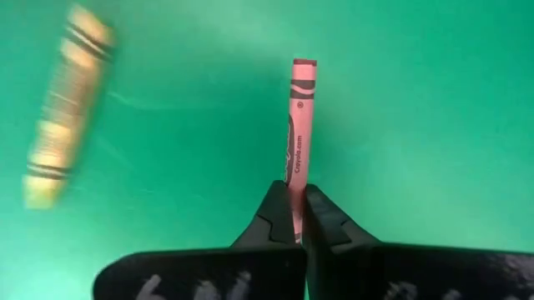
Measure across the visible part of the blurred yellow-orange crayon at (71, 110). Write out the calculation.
Actual span ≈ 2.0 cm
Edges: (44, 103), (90, 116)
Span in pixels = sqrt((90 - 44)^2 + (116 - 103)^2) = 48 px
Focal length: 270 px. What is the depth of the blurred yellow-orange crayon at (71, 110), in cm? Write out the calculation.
Distance = focal length * actual span / span in pixels = 270 * 2.0 / 48 = 11.2 cm
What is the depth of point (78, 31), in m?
0.11
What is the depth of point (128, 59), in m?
0.11
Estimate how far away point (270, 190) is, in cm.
9.6
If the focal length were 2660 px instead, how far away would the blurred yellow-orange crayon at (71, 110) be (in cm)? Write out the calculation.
Distance = focal length * actual span / span in pixels = 2660 * 2.0 / 48 = 110.8 cm
